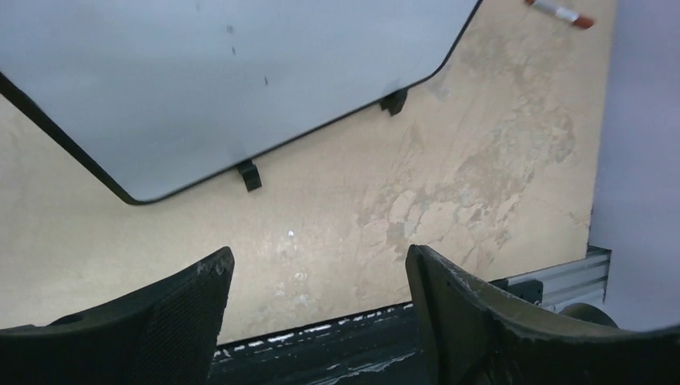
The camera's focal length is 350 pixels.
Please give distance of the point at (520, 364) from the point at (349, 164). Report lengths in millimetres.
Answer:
290mm
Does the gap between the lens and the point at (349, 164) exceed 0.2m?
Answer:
yes
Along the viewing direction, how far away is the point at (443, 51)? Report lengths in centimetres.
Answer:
31.3cm
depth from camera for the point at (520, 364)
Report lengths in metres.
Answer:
0.065m
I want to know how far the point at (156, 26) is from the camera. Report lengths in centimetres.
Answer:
13.9cm
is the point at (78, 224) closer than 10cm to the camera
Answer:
no
